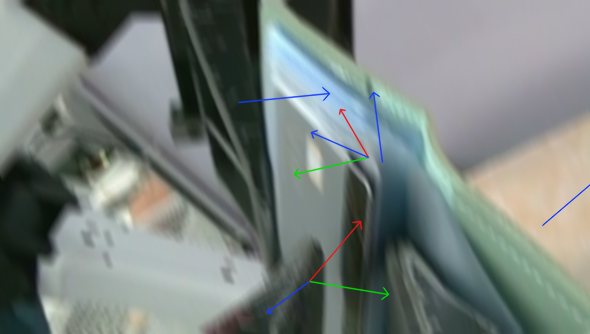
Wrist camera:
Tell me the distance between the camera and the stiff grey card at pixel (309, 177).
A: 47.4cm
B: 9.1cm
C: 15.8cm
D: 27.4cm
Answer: C: 15.8cm
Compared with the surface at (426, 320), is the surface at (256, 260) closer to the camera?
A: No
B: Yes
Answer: A: No
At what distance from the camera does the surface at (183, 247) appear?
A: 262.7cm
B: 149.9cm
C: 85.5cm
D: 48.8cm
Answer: D: 48.8cm
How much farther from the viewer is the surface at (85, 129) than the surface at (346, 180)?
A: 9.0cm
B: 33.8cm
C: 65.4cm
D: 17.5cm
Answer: C: 65.4cm
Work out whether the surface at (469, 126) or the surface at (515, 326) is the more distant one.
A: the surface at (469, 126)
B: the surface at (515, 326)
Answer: A: the surface at (469, 126)
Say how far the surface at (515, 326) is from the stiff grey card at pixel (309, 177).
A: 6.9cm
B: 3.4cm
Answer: A: 6.9cm
